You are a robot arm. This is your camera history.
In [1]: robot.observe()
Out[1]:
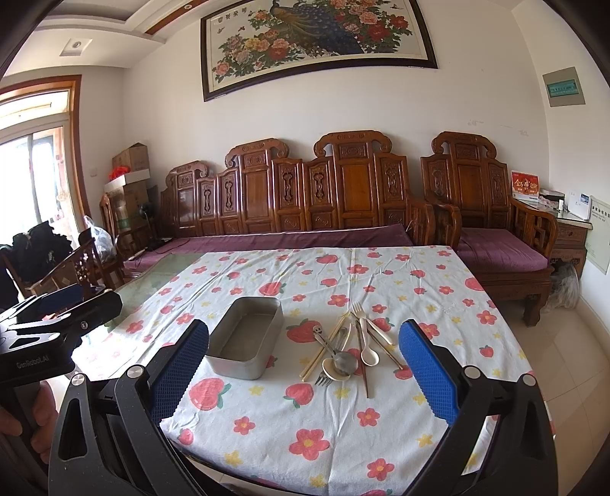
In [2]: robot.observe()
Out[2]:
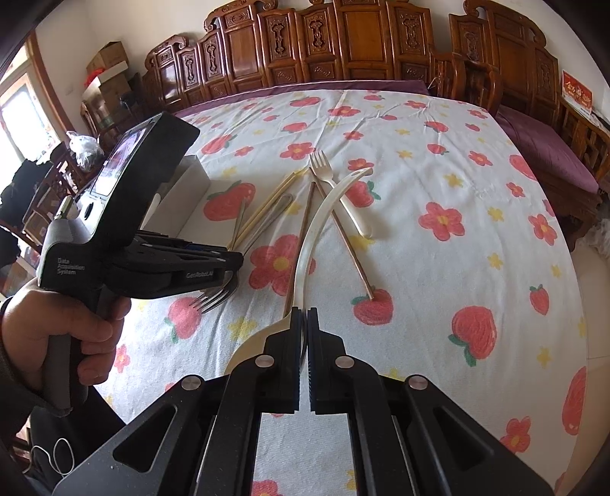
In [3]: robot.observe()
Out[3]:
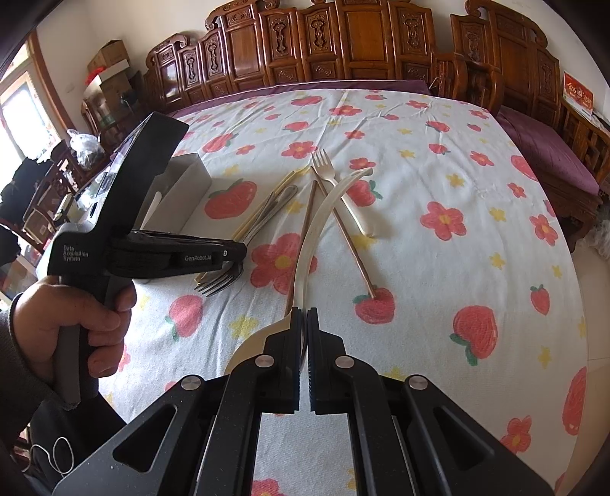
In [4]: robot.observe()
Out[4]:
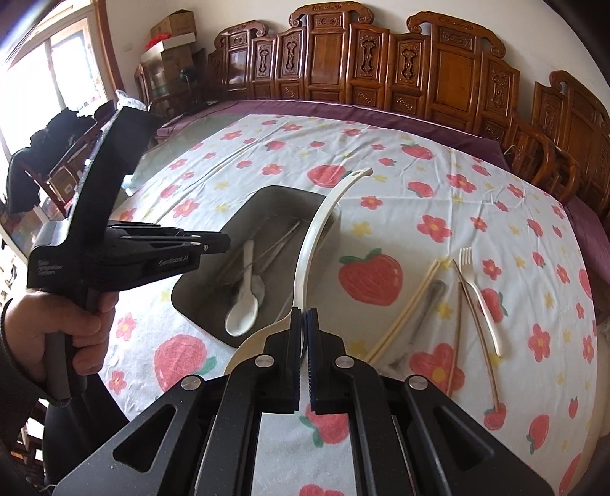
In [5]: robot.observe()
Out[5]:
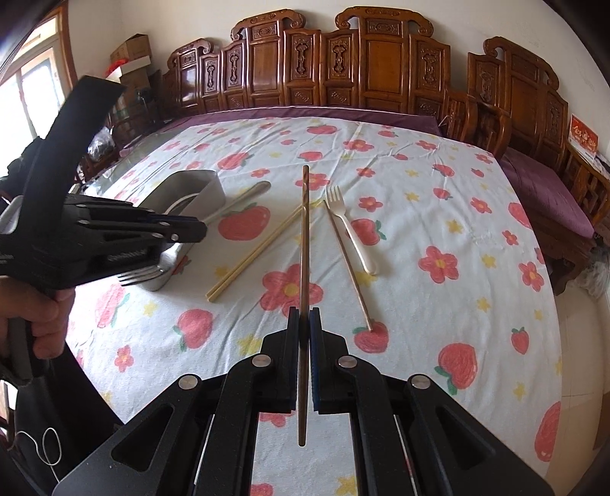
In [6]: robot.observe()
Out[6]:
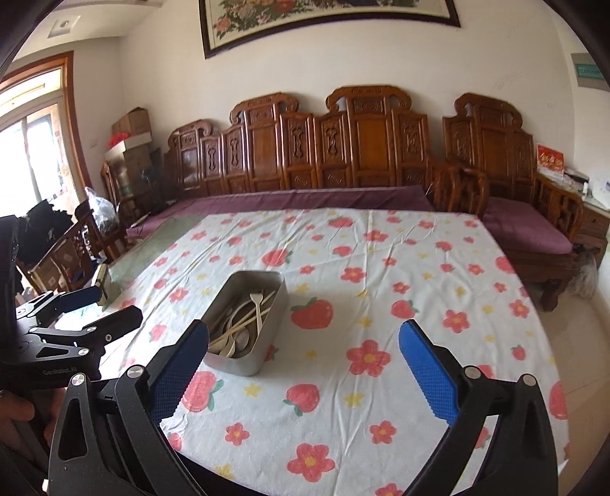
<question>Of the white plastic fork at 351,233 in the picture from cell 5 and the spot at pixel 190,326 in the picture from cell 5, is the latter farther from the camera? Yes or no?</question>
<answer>no</answer>
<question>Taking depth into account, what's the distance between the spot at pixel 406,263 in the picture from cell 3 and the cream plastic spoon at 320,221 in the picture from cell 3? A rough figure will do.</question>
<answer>~92 millimeters</answer>
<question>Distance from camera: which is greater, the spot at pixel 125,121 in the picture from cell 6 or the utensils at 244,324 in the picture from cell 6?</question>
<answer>the spot at pixel 125,121 in the picture from cell 6</answer>
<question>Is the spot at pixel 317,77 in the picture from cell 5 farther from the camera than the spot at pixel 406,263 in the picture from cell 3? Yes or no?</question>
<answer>yes</answer>
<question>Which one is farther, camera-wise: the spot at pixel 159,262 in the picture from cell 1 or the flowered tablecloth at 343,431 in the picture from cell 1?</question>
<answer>the spot at pixel 159,262 in the picture from cell 1</answer>
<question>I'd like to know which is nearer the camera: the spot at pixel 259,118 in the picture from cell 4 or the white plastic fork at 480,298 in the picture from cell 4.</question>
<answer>the white plastic fork at 480,298 in the picture from cell 4</answer>
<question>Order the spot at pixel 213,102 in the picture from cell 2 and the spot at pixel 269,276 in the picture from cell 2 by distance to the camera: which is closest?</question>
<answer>the spot at pixel 269,276 in the picture from cell 2</answer>
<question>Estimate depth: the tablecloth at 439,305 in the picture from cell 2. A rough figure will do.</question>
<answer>~176 millimeters</answer>
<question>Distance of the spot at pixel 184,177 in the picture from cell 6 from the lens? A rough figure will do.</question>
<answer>~1732 millimeters</answer>
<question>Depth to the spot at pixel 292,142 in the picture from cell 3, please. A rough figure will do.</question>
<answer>~367 millimeters</answer>
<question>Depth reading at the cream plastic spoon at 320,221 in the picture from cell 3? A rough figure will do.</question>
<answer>~181 millimeters</answer>
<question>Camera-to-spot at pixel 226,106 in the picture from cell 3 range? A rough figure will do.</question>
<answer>~616 millimeters</answer>
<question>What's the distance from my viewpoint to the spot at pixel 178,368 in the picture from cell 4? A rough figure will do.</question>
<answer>~216 millimeters</answer>
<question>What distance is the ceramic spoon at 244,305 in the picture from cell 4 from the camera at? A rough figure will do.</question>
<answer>~239 millimeters</answer>
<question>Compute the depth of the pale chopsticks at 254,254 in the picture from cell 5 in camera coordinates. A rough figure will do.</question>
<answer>~286 millimeters</answer>
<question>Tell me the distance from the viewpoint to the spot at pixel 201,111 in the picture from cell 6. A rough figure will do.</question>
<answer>~1463 millimeters</answer>
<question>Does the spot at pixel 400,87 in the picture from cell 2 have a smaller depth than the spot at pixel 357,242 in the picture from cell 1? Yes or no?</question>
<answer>yes</answer>
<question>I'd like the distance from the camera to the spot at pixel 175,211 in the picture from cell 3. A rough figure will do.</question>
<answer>~277 millimeters</answer>
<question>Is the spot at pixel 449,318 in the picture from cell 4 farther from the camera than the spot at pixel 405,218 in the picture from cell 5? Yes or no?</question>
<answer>no</answer>
